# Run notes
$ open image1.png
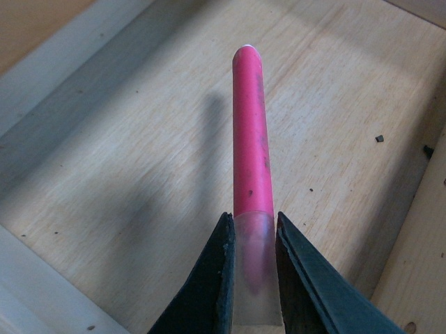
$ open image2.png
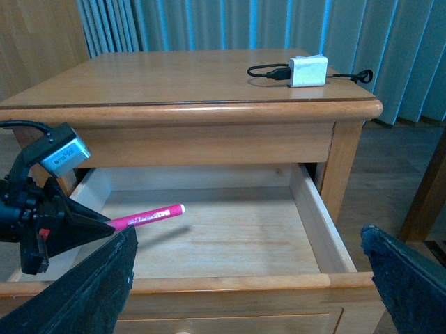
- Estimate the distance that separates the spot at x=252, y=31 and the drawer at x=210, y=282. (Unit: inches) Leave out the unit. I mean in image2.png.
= 50.2
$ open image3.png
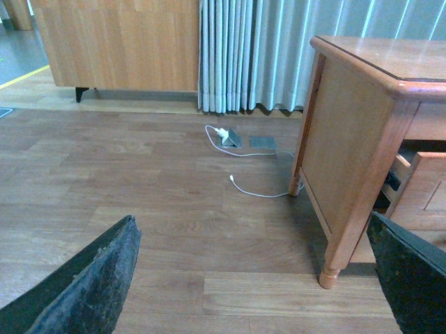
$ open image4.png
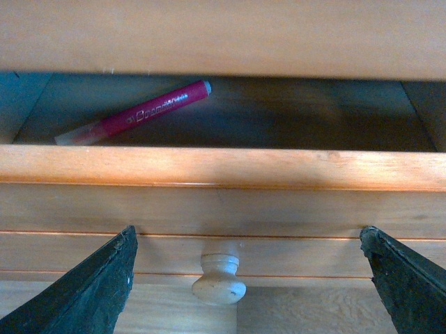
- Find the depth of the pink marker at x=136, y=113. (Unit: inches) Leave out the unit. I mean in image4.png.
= 8.5
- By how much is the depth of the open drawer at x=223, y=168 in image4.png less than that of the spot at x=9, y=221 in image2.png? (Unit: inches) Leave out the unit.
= 6.4
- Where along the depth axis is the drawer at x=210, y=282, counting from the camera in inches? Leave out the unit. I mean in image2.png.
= 9.1
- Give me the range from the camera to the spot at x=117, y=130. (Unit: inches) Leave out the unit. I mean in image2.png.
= 13.7
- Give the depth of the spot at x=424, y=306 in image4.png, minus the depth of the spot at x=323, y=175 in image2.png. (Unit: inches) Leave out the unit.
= -12.8
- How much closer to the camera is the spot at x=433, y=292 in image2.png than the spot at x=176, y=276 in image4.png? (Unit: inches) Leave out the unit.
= 2.4
